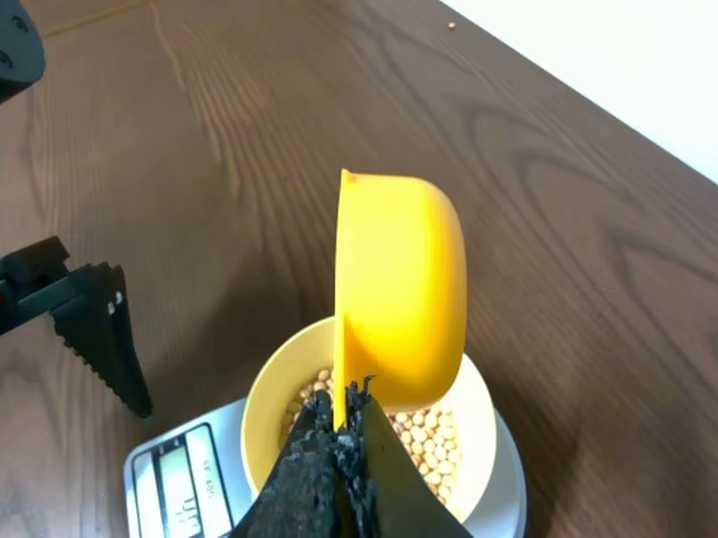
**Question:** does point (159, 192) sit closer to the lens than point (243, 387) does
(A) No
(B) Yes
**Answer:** (A)

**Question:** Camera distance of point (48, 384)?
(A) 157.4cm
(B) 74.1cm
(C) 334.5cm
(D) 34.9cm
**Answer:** (D)

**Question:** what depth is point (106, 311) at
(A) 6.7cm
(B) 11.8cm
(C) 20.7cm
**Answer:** (C)

